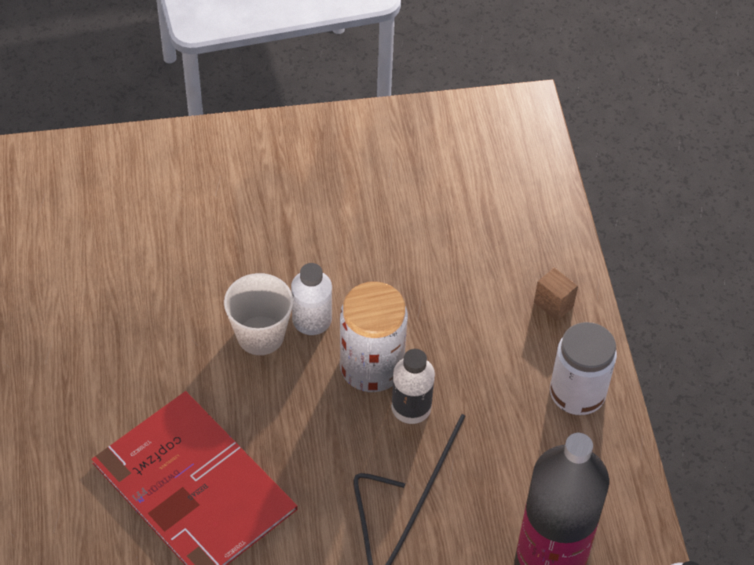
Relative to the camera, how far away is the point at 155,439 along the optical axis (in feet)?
7.130

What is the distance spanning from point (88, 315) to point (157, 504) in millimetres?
318

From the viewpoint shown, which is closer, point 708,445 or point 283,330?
point 283,330

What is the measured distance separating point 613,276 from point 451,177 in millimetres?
988

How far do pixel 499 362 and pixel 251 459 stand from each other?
36.5cm

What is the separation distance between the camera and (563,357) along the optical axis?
2.145m

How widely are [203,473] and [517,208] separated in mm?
618

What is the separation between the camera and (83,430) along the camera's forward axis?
219.2cm

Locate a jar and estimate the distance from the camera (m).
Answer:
[583, 368], 2.128 m

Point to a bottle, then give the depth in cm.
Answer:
[312,300], 222.0 cm

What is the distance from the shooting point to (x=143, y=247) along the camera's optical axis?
236.3 cm

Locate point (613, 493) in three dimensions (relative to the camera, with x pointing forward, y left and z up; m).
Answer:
(2.157, -0.305, -0.273)

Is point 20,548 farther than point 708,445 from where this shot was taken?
No

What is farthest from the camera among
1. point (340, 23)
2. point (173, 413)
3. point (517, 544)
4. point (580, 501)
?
point (340, 23)

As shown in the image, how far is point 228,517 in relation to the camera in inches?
83.12

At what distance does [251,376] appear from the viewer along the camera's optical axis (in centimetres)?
224.5

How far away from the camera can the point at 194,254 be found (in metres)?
2.358

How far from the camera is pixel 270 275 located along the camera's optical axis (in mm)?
2238

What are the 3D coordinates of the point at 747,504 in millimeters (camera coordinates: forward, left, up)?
(3067, -681, -409)
